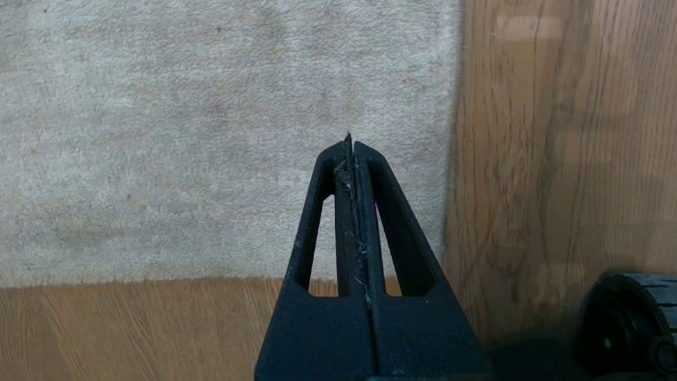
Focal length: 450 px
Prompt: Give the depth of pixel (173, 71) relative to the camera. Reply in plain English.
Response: In camera coordinates, pixel (173, 71) has a depth of 424 millimetres.

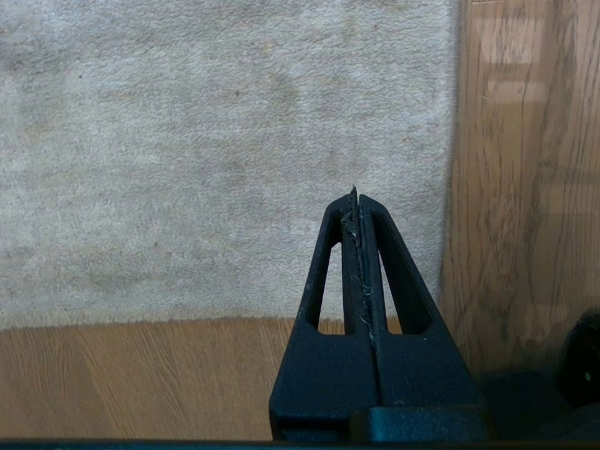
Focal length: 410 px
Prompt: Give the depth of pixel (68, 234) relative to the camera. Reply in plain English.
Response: In camera coordinates, pixel (68, 234) has a depth of 510 millimetres.

